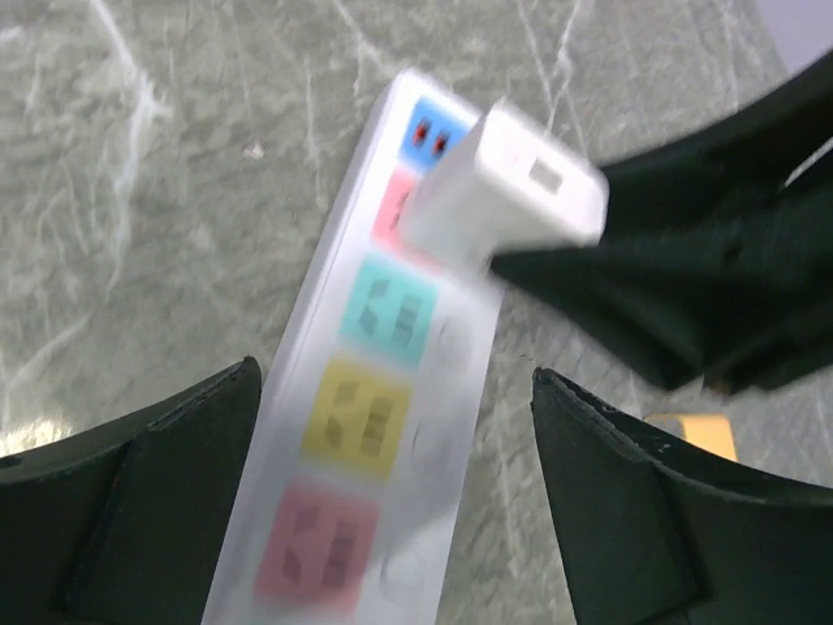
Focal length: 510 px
**By how much should the gripper move forward to bring its tips level with the white plug (inches)?**
Around 2.0 in forward.

**Need to know: does aligning with the white plug require a leftward move of the jaws?**
no

**For alignment with the white plastic power strip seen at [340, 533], what lateral step should the arm take (inches)?**
Probably 0.7 in left.

**Camera distance of the white plastic power strip (inches)?**
That's 6.4 in.

